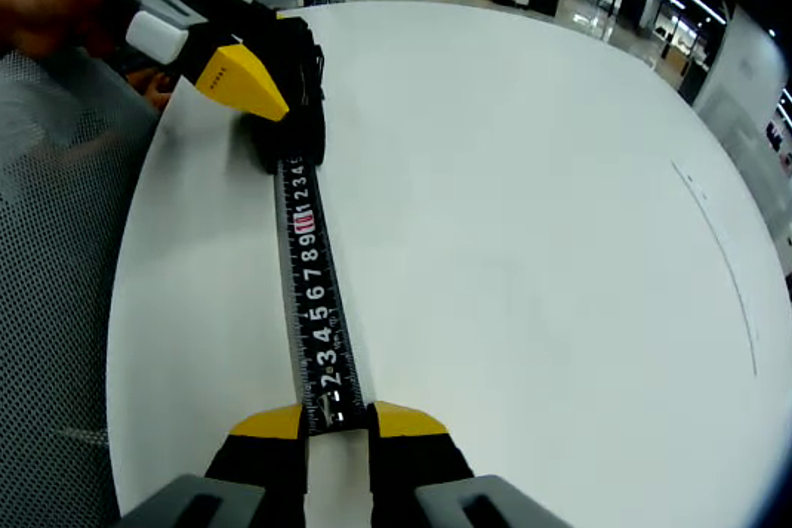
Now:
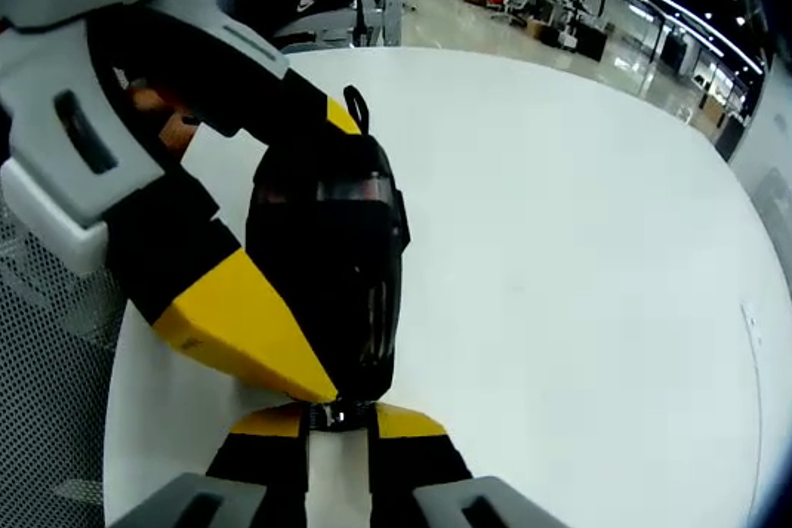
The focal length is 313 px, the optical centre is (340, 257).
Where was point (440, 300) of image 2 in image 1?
[362, 121]
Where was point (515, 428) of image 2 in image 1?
[429, 182]
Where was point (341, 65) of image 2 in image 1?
hidden
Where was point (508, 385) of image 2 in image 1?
[418, 159]
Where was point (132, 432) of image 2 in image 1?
[146, 238]
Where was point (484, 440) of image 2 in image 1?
[406, 188]
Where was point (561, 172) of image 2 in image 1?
[461, 62]
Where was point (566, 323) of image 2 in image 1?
[461, 131]
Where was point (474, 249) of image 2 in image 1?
[385, 98]
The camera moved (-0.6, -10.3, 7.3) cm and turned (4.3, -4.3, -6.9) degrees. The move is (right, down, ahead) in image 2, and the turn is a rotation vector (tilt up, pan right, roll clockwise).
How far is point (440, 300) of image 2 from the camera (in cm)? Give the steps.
Same point in image 1: (362, 121)
Lens distortion: too large to triangulate
Depth ≈ 15.1 cm
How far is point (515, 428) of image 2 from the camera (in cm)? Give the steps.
Same point in image 1: (429, 182)
Lens distortion: too large to triangulate
Depth ≈ 11.1 cm
